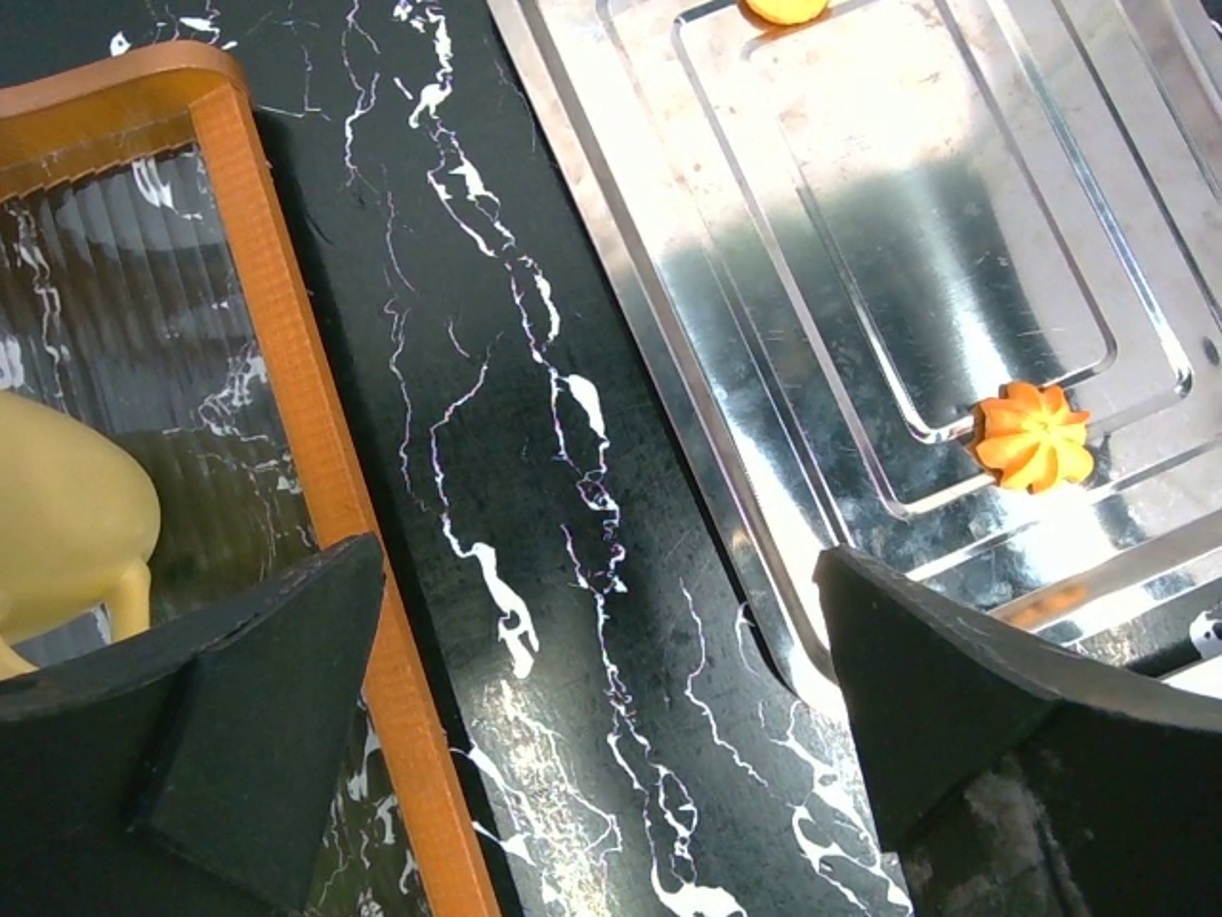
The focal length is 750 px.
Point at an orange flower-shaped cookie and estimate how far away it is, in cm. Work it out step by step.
Location: (1033, 440)
Endpoints: (978, 437), (1085, 437)
Apparent span = 1085 - 978 = 107 px
Physical span ~ 3.8 cm
Depth = focal length * physical span / apparent span = 750 * 3.8 / 107 = 26.6 cm
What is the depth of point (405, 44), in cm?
30.2
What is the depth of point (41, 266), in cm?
28.7
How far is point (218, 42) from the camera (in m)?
0.302
